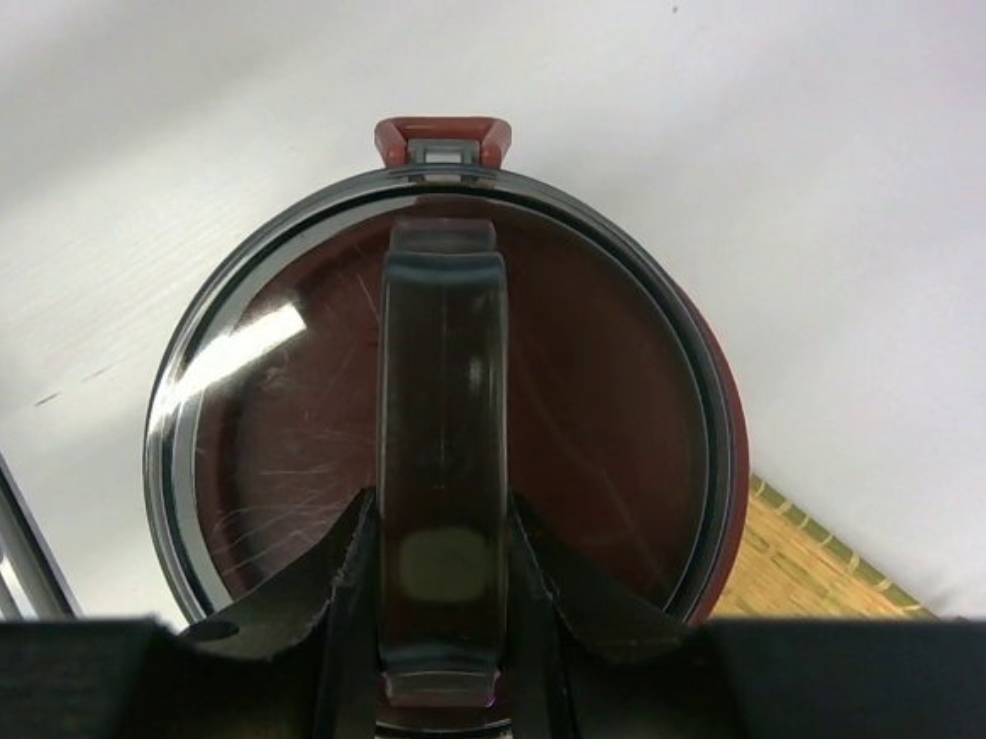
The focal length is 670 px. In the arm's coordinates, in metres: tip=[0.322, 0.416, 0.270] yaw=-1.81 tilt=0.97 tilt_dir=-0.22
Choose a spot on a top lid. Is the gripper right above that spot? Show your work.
Top lid: pixel (614, 441)
Where the gripper would land: (442, 500)
Gap right in the image ≈ 0.041 m
Gap up in the image ≈ 0.014 m
Image right, in the arm's axes = (cos(yaw), sin(yaw)) = (cos(-1.81), sin(-1.81)) = (-0.237, -0.972)
Image up, in the arm's axes = (-sin(yaw), cos(yaw)) = (0.972, -0.237)
Move = gap right × image right + gap up × image up = 0.041 × (-0.237, -0.972) + 0.014 × (0.972, -0.237) = (0.004, -0.043) m
New position = tip + move = (0.322, 0.416) + (0.004, -0.043) = (0.326, 0.373) m
Distance to move = √(0.004² + (-0.043)²) = 0.043 m
Lined up (within 0.02 m)? 0.043 ≥ 0.02, so no
